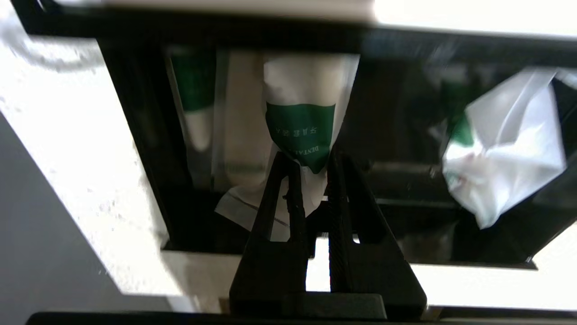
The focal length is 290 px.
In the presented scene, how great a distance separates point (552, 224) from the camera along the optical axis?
0.490 feet

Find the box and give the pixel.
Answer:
(135, 136)

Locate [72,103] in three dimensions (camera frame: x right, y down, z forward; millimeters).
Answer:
(-122, -36, 163)

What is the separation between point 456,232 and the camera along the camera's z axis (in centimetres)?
17.3

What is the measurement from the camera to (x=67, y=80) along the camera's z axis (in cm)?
15.5

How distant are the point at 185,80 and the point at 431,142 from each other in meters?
0.13

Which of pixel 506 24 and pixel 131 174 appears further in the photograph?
pixel 131 174

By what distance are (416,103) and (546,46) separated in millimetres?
80

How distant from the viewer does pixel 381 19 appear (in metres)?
0.07

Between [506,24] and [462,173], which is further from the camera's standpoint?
[462,173]

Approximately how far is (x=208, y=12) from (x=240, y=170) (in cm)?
10.0

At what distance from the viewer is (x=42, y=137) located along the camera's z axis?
0.583 feet

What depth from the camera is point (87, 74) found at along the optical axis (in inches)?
6.03

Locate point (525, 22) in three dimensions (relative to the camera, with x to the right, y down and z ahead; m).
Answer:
(0.059, -0.036, 0.072)

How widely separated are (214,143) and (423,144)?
4.60 inches

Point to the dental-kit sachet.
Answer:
(301,131)

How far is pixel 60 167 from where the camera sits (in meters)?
0.19

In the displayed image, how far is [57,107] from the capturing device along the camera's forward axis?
165 millimetres
